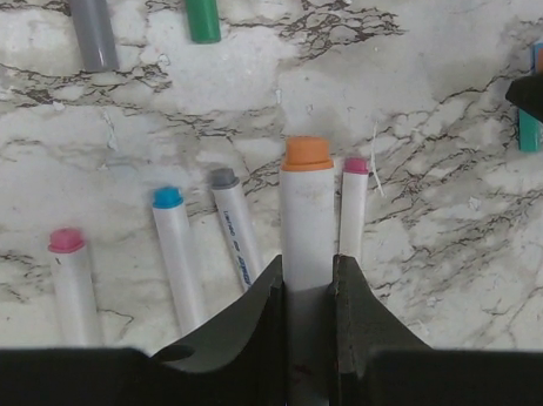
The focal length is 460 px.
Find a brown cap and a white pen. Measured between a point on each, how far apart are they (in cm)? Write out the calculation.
Brown cap: at (306, 155), depth ~ 10.6 cm
White pen: at (230, 202), depth ~ 20.3 cm
Offset in the image plane ~ 4.1 cm
Depth offset = 20.3 - 10.6 = 9.7 cm
Straight-line distance = sqrt(offset in the image plane**2 + depth offset**2) = sqrt(4.1**2 + 9.7**2) = 10.5 cm
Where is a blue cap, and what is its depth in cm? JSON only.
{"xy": [168, 197], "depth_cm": 19.2}
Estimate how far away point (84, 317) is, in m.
0.189
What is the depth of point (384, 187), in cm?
25.6
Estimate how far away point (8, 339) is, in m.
0.181
